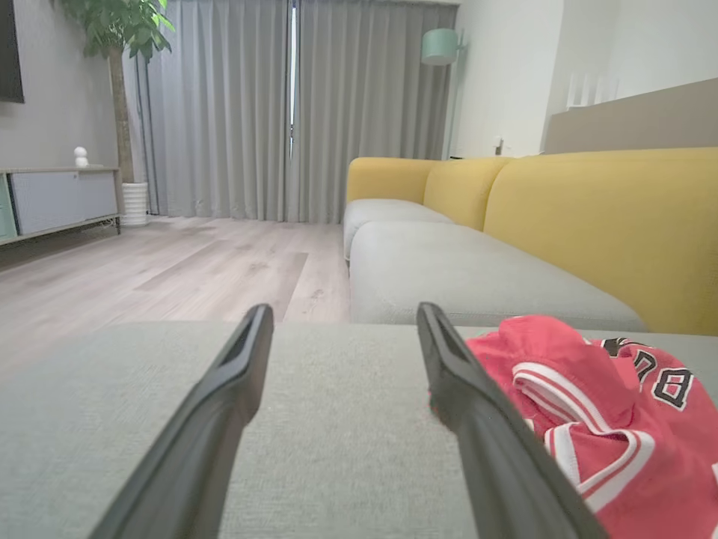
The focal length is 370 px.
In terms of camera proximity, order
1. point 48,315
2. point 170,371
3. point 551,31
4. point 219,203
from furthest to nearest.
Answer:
point 219,203
point 551,31
point 48,315
point 170,371

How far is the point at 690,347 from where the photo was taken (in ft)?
1.634

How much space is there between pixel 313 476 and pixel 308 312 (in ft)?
4.186

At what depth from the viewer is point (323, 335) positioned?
46.1 centimetres

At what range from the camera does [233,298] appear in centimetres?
159.2

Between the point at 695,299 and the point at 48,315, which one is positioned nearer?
the point at 695,299

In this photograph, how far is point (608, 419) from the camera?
25.7 cm

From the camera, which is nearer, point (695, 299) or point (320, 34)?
point (695, 299)

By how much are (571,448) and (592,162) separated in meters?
1.061

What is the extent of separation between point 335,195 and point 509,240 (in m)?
2.518

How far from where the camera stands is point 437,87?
3579mm

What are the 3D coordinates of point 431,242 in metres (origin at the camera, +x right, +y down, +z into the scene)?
(0.224, -0.085, 1.159)

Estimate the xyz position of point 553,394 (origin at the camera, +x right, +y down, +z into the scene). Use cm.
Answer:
(14.5, 9.4, 27.4)

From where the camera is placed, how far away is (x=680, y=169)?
2.528ft

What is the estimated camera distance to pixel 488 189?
1.758 meters

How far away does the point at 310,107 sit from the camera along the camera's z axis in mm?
3542

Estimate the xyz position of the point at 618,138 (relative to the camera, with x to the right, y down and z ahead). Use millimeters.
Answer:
(935, -475, 1355)

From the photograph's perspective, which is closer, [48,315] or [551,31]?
[48,315]

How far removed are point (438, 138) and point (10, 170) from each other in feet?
10.826

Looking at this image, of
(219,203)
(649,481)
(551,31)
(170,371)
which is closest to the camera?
(649,481)

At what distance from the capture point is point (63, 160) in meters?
2.473

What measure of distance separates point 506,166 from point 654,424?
1.556m

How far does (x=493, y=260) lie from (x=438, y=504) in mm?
836
